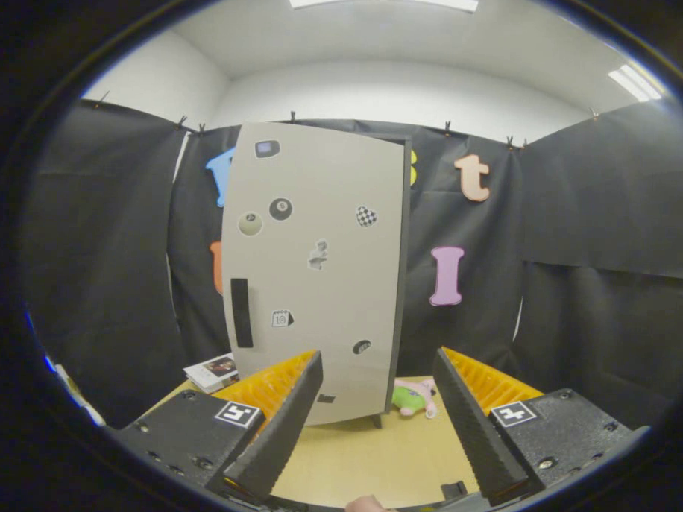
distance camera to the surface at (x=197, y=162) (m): 1.026
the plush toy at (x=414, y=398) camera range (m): 0.642
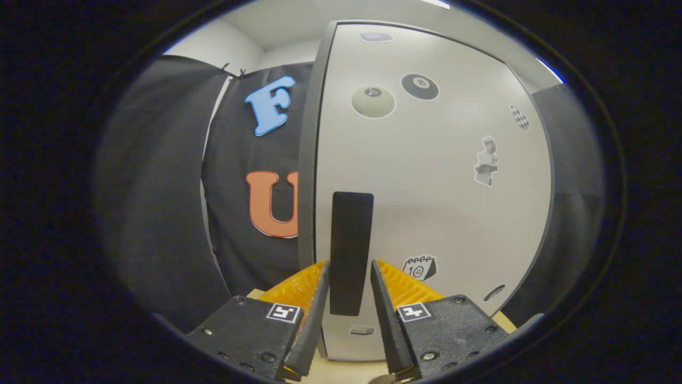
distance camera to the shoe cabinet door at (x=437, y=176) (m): 0.152
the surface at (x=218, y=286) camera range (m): 0.686
